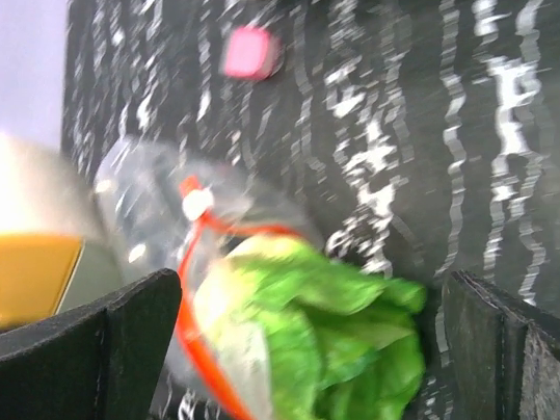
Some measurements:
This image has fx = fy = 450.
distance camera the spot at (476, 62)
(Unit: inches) Looks like 11.1 in.
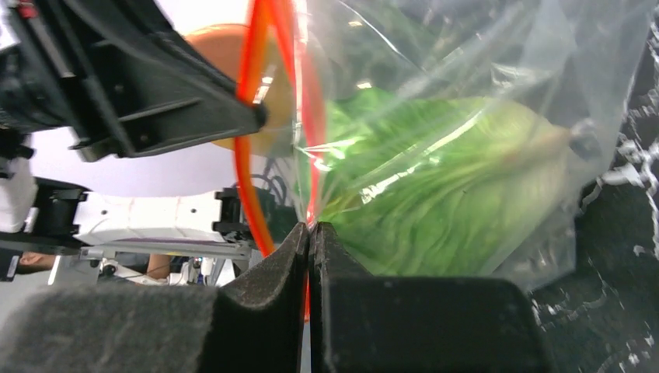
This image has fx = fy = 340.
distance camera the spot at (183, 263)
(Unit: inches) Looks like 57.6 in.
